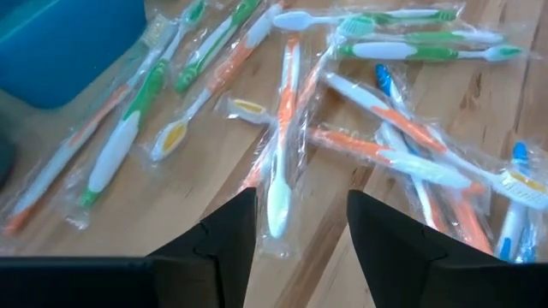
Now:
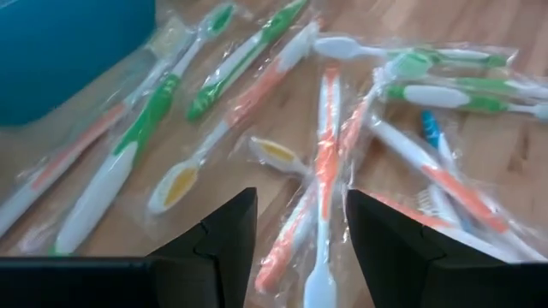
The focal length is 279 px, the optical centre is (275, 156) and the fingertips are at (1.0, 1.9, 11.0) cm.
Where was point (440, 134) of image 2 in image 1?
[391, 82]
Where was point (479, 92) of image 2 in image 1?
[427, 43]
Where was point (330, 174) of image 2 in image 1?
[290, 119]
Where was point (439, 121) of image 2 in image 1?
[390, 72]
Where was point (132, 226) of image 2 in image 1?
[142, 170]
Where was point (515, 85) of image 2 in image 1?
[463, 33]
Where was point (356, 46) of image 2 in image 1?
[309, 17]
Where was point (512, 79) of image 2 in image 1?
[461, 29]
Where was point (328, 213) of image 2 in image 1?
[287, 145]
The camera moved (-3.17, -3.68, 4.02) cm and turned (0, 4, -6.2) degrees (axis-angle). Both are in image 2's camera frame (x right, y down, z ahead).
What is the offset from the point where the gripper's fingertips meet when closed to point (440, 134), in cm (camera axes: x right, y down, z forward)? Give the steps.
Same point in image 1: (391, 82)
Lens distortion: small
Without the rotation = (391, 82) rotated by (0, -4, 6.2) degrees = (376, 96)
Shift in x = 376 − 440 = -64 px
Pixels from centre = 376 − 275 = 101 px
Depth = (focal length × move right − pixels from centre × move ahead) ÷ shift = (279 × (-3.17) − 101 × 4.02) ÷ (-64) = (-884.43 − 406.02) ÷ (-64) = -1290.45 ÷ (-64) = 20.2 cm
Right of the camera ≈ 12.1 cm
Down from the camera ≈ -1.6 cm
From the fingertips = (right, down, depth) − fingertips = (12.1, -1.6, 20.2) − (1.0, 1.9, 11.0) = (11.1, -3.5, 9.2) cm
Between the fingers? no
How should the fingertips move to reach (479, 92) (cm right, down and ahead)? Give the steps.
Same point in image 1: (427, 43)
Lens distortion: small
Without the rotation = (427, 43) rotated by (0, -4, 6.2) degrees = (413, 62)
Shift in x = 413 − 479 = -66 px
Pixels from centre = 413 − 275 = 138 px
Depth = (focal length × move right − pixels from centre × move ahead) ÷ shift = (279 × (-3.17) − 138 × 4.02) ÷ (-66) = (-884.43 − 554.76) ÷ (-66) = -1439.19 ÷ (-66) = 21.8 cm
Right of the camera ≈ 16.2 cm
Down from the camera ≈ -5.0 cm
From the fingertips = (right, down, depth) − fingertips = (16.2, -5.0, 21.8) − (1.0, 1.9, 11.0) = (15.2, -6.9, 10.8) cm
Between the fingers? no
